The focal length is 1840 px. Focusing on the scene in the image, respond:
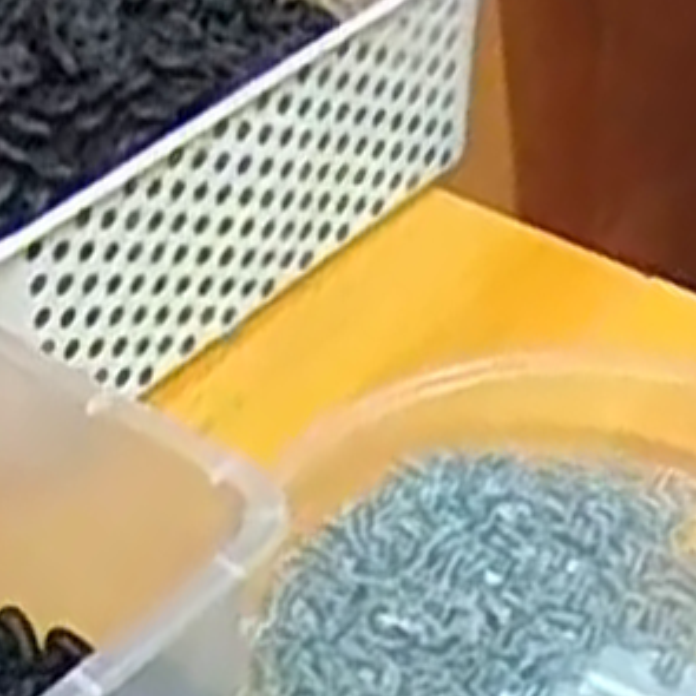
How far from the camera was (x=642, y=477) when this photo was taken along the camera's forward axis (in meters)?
0.648

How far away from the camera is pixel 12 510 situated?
0.631 metres

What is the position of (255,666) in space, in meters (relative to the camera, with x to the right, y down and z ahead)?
(-0.029, 0.100, 0.581)

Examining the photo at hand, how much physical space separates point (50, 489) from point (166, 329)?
9.8 centimetres

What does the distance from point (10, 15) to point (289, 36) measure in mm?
135

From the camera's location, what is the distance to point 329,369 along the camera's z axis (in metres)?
0.804

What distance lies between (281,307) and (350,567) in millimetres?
193

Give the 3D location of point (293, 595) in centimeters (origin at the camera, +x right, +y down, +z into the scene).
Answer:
(-1.8, 8.0, 59.8)

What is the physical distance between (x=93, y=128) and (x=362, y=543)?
20.9cm

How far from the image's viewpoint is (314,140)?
714 mm

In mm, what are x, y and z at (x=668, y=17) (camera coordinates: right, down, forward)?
(198, -204, 1145)

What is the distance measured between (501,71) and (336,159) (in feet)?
1.696

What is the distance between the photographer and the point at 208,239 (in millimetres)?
691

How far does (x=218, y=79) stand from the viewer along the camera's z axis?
769 mm

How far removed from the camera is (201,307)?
71.0cm

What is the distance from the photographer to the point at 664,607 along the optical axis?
0.602m

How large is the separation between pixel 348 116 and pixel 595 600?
22.6 cm

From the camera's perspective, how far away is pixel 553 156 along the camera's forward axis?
1.271 metres
